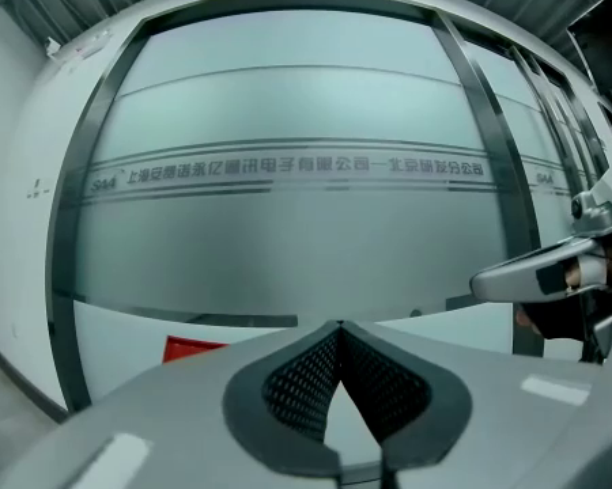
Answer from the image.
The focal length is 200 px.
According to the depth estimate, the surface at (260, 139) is 69.9cm from the camera.
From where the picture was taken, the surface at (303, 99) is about 70.2cm away.
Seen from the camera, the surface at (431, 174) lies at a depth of 65.2cm.
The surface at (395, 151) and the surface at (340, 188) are 26.2cm apart.
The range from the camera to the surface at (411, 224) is 64.5cm.
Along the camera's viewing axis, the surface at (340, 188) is 66.9cm out.
